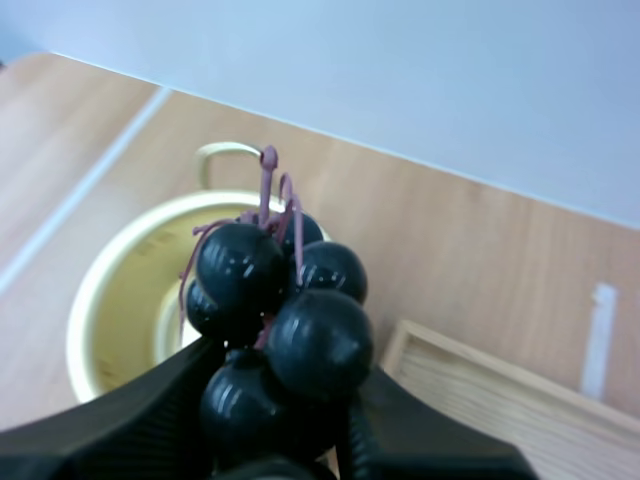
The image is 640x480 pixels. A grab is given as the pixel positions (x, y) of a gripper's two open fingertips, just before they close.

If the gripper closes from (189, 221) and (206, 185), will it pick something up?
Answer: No

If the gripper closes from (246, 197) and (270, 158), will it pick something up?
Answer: Yes

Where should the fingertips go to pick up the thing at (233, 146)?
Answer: [[232, 190], [250, 158]]

